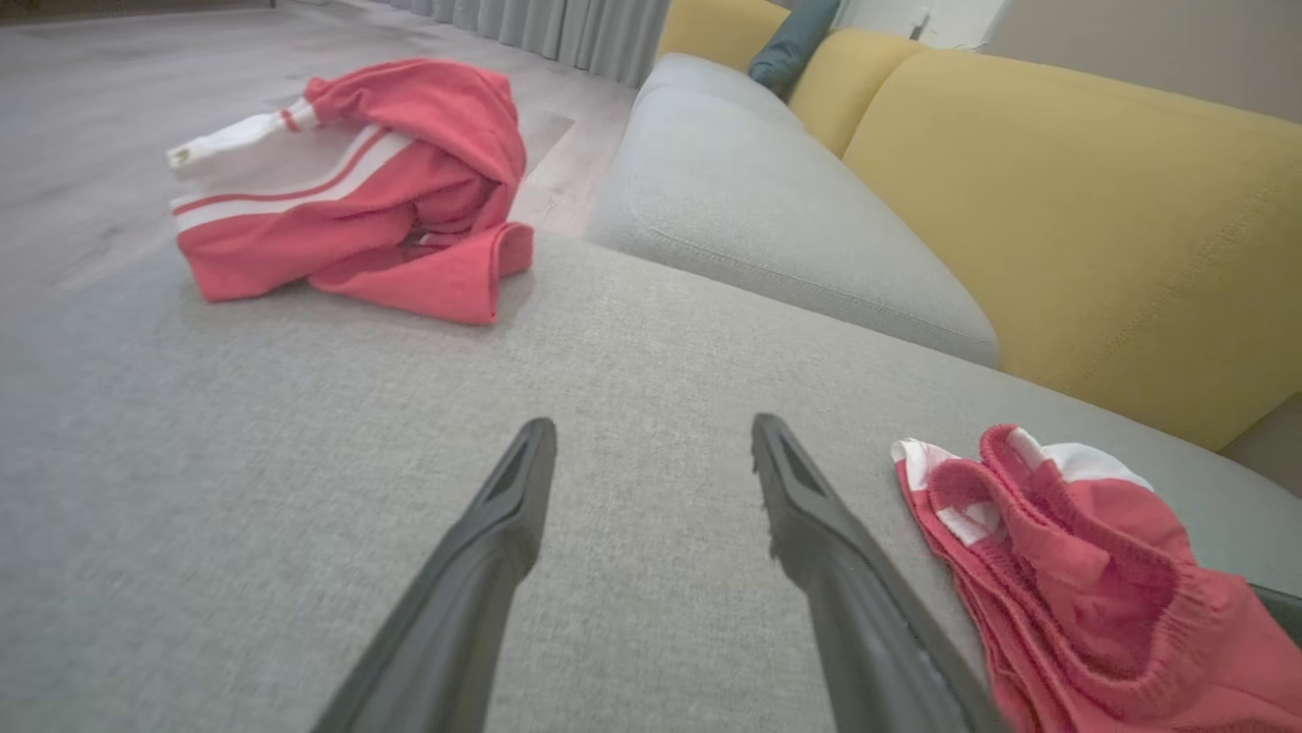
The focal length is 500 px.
How wide does the garment seen at <354, 186> measure (inches)? A rough figure will do.

4

Looking at this picture, how long is the garment seen at <354, 186> (inches)? A rough figure will do.

6

Distance from the teal cushion seen at <779, 62> to the grey sofa seat seen at <255, 441> (inches)? A rough figure will do.

95

